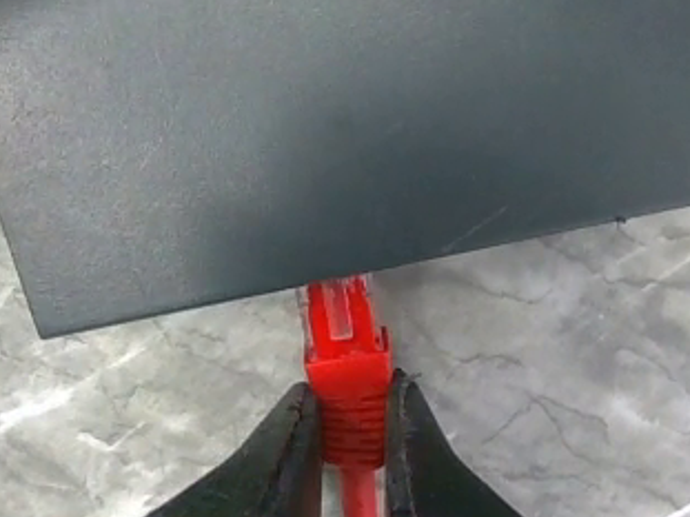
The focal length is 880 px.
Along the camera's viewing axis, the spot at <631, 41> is 10.9 centimetres out.
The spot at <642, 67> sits 10.9 centimetres from the camera.
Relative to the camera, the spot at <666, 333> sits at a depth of 14.7 centimetres.
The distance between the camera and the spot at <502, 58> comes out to 11.0 centimetres.
